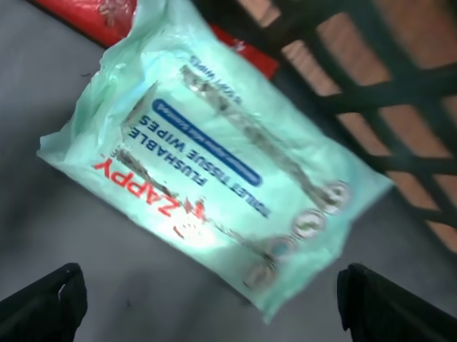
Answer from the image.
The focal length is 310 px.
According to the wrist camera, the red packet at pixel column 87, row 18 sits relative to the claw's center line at 3 inches up.
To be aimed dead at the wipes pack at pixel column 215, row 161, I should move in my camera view up.
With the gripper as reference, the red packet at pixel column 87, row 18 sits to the left.
